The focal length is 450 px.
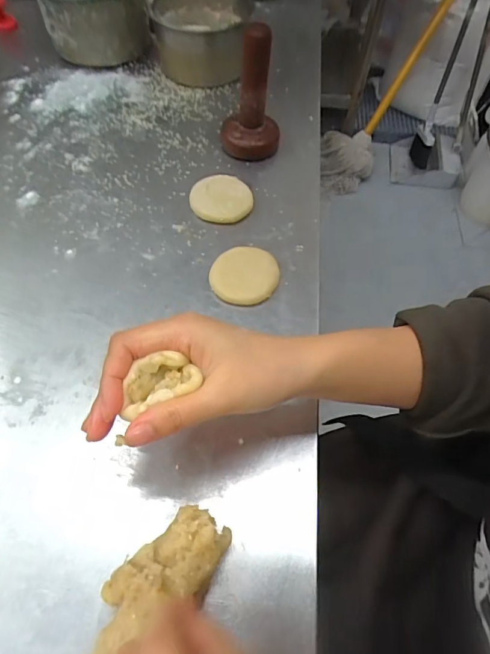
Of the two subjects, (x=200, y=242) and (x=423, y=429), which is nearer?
(x=423, y=429)

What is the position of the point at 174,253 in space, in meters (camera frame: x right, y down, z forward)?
(-0.069, -0.072, 0.438)

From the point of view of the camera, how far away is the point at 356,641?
349mm

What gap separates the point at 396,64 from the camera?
2151mm

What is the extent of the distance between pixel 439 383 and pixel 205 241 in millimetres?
256

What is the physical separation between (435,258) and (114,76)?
1.29 m

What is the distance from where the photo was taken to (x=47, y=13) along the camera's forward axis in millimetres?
564

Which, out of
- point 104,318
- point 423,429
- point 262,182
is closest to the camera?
point 423,429

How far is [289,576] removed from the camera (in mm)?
294

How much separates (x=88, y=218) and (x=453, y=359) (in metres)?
0.36

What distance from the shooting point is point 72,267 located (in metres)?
0.42

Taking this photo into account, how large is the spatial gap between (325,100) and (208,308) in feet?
4.81

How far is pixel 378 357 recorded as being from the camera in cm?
29.5

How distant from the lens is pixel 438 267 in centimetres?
157.1

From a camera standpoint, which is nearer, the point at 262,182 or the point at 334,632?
the point at 334,632

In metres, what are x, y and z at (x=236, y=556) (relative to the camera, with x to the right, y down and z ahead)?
(-0.005, 0.154, 0.300)

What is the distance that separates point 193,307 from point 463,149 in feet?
5.62

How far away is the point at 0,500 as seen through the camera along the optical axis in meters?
0.31

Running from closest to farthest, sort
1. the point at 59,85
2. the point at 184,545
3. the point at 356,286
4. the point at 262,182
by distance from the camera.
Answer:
the point at 184,545 < the point at 262,182 < the point at 59,85 < the point at 356,286

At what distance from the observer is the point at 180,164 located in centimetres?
50.9

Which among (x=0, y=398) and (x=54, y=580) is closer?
(x=54, y=580)

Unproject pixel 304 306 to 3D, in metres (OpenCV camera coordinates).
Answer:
(0.056, -0.019, 0.415)

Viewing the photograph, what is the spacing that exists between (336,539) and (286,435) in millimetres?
137
